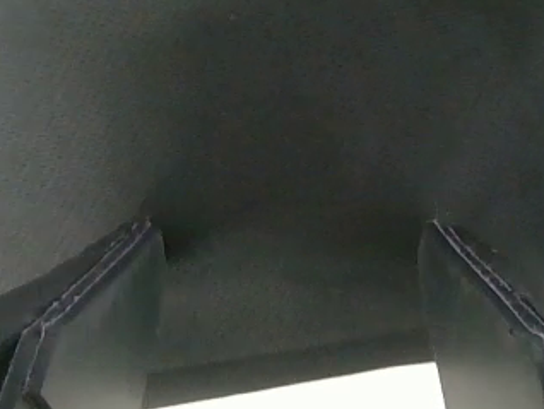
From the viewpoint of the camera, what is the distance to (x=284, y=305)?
164 millimetres

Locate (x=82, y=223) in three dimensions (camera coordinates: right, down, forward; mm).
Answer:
(-42, 4, 150)

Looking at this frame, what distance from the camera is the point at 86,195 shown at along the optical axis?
147 mm

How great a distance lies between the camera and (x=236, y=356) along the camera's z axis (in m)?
0.171

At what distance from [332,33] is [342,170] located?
30 mm

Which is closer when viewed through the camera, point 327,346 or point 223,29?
point 223,29

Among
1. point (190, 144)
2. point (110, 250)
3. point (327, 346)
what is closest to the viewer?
point (110, 250)

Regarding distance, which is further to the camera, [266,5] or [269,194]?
[269,194]

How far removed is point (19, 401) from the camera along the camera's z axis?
0.256ft

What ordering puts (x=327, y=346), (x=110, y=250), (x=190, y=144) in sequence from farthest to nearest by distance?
(x=327, y=346), (x=190, y=144), (x=110, y=250)

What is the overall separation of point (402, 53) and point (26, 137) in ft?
0.260

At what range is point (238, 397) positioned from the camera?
7.07 inches

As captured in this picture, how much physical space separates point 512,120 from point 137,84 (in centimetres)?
7.9

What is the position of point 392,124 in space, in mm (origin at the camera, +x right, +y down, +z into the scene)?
(26, -17, 141)

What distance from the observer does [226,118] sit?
0.139 meters

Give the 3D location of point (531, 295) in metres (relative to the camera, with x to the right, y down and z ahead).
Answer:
(0.037, 0.013, 0.097)

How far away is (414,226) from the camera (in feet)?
0.506

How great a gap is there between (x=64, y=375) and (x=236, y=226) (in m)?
0.066

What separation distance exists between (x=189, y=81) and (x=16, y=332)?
66mm

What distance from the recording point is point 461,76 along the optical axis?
0.137m

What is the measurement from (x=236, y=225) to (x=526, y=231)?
0.218ft

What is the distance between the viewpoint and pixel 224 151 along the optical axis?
14.3 cm
